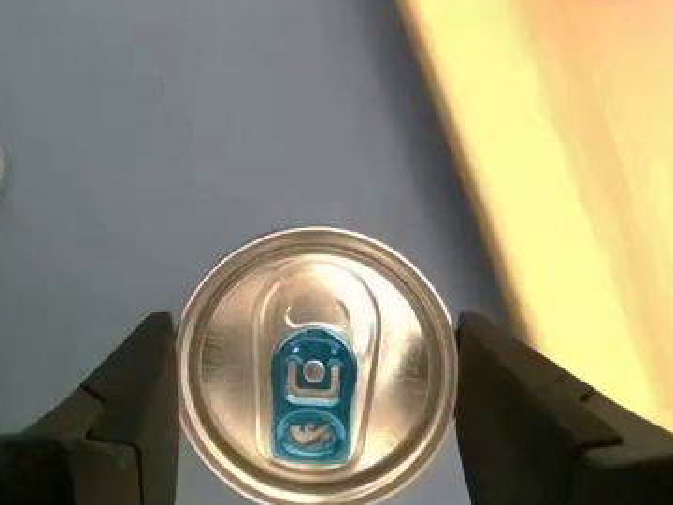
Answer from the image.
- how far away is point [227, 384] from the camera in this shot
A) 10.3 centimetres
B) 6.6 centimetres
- A
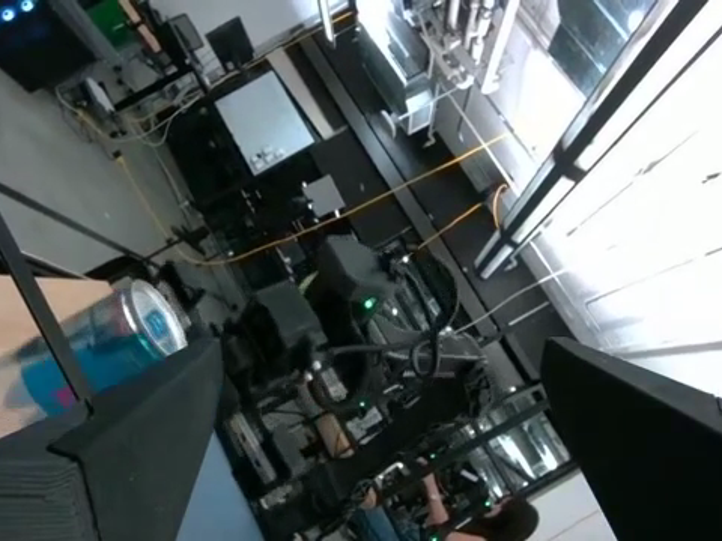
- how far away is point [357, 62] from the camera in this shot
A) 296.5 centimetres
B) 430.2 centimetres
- B
